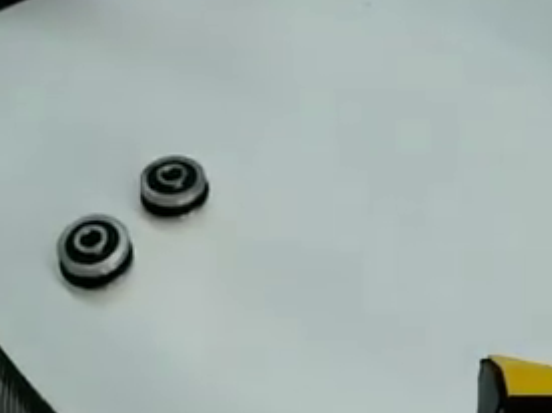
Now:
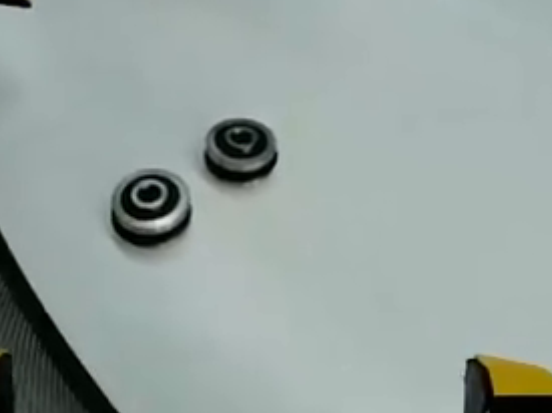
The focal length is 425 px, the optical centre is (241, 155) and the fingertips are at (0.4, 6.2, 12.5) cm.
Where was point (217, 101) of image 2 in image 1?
[149, 142]
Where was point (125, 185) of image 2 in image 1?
[68, 234]
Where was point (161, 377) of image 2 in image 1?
[123, 408]
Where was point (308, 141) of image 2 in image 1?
[241, 170]
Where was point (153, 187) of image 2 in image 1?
[94, 232]
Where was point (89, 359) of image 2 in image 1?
[54, 398]
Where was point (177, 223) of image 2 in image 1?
[120, 263]
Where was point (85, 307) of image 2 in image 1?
[44, 351]
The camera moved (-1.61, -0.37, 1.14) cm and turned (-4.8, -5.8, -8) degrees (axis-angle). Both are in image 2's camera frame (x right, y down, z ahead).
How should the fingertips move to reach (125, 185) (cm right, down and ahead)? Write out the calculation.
In image 1: (68, 234)
Lens distortion: too large to triangulate
Depth by eye ≈ 22.4 cm
Right of the camera ≈ -6.3 cm
Down from the camera ≈ 1.6 cm
From the fingertips = (right, down, depth) - fingertips = (-6.3, 1.6, 22.4) - (0.4, 6.2, 12.5) = (-6.7, -4.6, 9.9) cm
Is that point where the fingertips would close? no
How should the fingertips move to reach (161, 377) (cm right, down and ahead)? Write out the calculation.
In image 1: (123, 408)
Lens distortion: too large to triangulate
Depth by eye ≈ 16.8 cm
Right of the camera ≈ -3.5 cm
Down from the camera ≈ 9.9 cm
From the fingertips = (right, down, depth) - fingertips = (-3.5, 9.9, 16.8) - (0.4, 6.2, 12.5) = (-3.9, 3.7, 4.3) cm
Is that point where the fingertips would close? no
